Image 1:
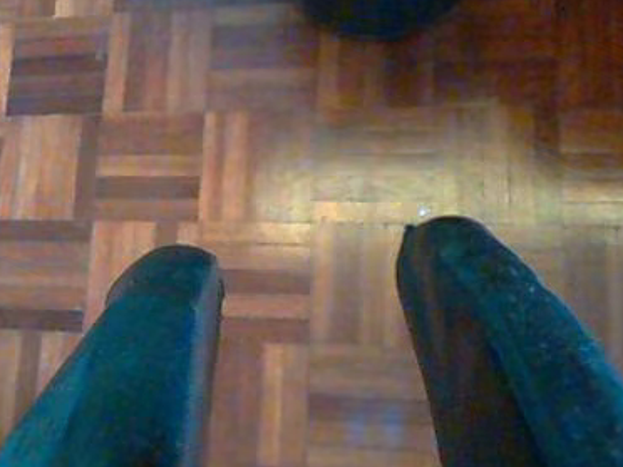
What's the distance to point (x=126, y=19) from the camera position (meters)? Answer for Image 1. Approximately 0.804 m
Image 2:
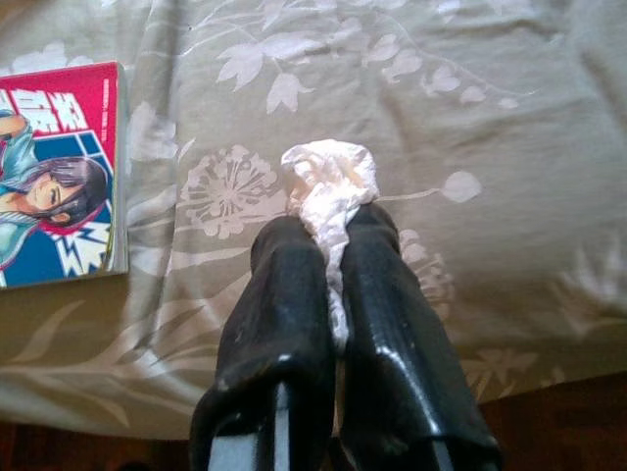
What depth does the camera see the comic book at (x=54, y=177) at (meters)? Approximately 0.242 m
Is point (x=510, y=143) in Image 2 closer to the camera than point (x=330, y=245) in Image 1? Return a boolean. True
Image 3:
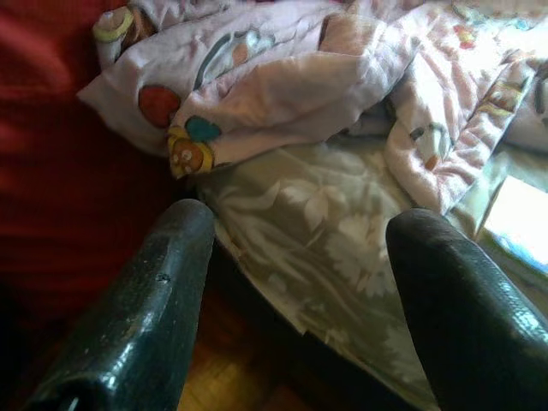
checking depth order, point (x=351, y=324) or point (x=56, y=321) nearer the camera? Point (x=351, y=324)
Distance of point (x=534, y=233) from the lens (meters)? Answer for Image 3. Approximately 0.377 m
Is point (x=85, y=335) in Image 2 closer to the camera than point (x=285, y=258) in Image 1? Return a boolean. True
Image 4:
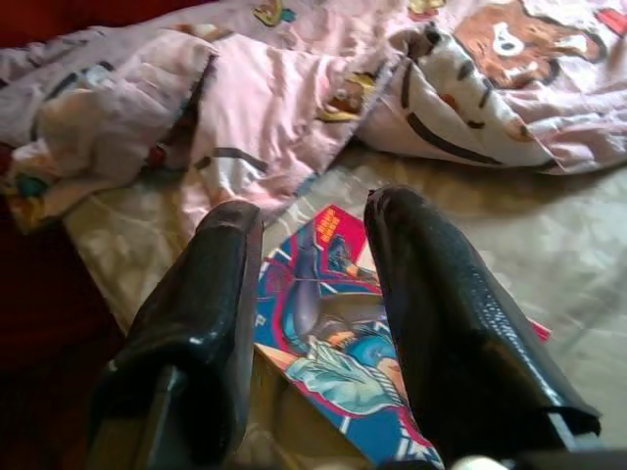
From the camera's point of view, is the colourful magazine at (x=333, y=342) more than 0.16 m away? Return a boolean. True
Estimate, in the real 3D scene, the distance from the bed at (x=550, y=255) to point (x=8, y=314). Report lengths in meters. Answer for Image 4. Approximately 0.870 m
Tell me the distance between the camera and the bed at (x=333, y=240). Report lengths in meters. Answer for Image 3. Approximately 0.422 m
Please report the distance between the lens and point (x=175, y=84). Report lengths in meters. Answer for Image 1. Approximately 0.780 m
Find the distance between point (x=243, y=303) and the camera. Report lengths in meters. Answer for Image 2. Approximately 0.065 m
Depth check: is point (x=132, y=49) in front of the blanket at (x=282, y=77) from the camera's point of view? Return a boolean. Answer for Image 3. False
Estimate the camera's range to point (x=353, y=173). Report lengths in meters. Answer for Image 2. Approximately 0.098 m
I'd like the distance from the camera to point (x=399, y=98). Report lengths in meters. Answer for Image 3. Approximately 0.446 m
